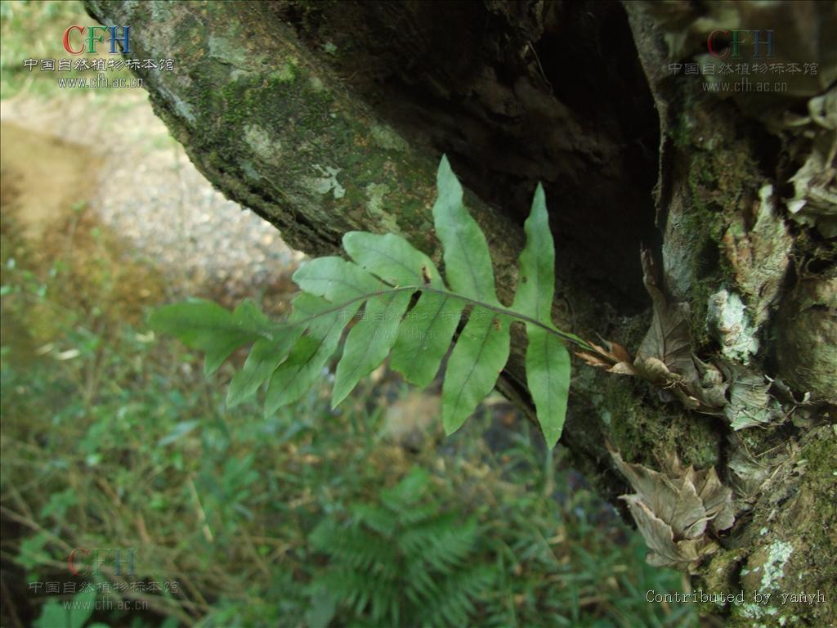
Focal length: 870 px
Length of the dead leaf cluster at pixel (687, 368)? 10.6 cm
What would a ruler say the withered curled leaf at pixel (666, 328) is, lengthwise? 7.2 cm
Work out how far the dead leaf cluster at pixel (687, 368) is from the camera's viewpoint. 44.6 cm
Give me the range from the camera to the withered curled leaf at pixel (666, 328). 45.0 cm
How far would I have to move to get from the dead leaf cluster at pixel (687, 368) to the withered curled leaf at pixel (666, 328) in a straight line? 2.3 cm
